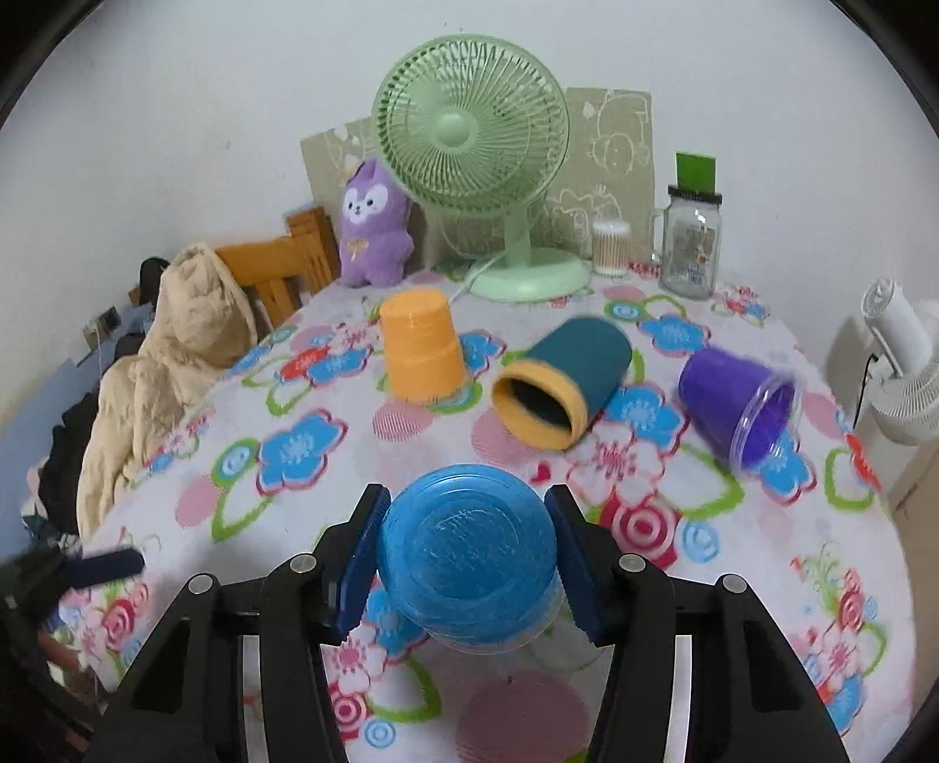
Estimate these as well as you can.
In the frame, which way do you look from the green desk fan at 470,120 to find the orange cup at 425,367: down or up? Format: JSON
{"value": "down"}
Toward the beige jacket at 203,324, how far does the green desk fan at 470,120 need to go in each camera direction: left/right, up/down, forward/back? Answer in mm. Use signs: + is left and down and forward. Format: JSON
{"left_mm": 535, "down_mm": 111, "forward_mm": 310}
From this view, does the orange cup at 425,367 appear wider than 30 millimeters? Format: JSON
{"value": true}
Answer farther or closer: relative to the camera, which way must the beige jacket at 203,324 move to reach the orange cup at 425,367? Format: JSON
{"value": "closer"}
